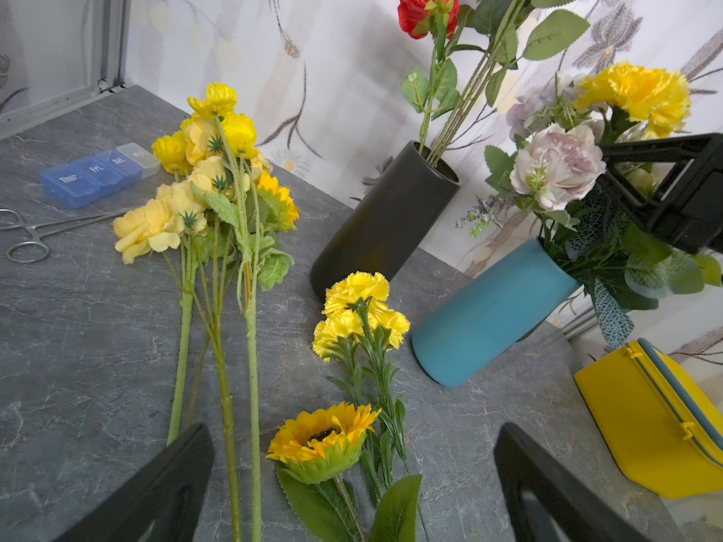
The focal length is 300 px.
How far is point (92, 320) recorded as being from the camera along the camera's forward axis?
236 mm

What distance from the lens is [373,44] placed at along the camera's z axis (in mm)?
479

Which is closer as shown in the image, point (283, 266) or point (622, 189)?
point (622, 189)

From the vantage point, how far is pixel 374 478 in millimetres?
275

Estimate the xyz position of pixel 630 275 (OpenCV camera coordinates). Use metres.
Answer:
(0.257, 0.004, 0.300)

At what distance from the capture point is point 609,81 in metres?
0.225

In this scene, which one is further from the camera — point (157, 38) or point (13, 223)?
point (157, 38)

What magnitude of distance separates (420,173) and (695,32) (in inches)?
22.74

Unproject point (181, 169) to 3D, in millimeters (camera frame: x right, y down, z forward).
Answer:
(-227, -120, 371)

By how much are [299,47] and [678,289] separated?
1.822 feet

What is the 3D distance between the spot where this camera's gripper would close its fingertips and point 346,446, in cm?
14.6

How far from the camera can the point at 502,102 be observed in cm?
54.9

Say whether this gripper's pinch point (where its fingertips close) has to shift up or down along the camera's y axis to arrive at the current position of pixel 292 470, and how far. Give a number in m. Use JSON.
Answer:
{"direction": "down", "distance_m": 0.090}

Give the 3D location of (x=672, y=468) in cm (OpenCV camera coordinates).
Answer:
(51.6, 30.7, 52.6)

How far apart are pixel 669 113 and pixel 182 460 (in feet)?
1.106

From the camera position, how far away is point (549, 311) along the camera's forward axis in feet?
1.143

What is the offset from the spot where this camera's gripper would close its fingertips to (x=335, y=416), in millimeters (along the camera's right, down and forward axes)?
(-18, 64, 157)

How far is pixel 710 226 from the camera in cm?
19.5

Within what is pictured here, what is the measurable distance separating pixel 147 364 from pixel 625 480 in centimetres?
76.6

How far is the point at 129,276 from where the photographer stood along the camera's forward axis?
0.276 m

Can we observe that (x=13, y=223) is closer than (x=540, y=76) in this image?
Yes

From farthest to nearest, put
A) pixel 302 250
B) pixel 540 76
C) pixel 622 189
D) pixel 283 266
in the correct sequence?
1. pixel 540 76
2. pixel 302 250
3. pixel 283 266
4. pixel 622 189

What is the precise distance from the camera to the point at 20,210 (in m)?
0.255

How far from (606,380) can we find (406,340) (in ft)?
1.604

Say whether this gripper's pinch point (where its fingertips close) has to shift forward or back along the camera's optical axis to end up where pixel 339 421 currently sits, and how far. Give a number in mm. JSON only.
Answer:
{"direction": "forward", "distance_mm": 154}

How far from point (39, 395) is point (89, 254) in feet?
0.403

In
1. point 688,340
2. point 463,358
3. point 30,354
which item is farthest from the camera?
point 688,340
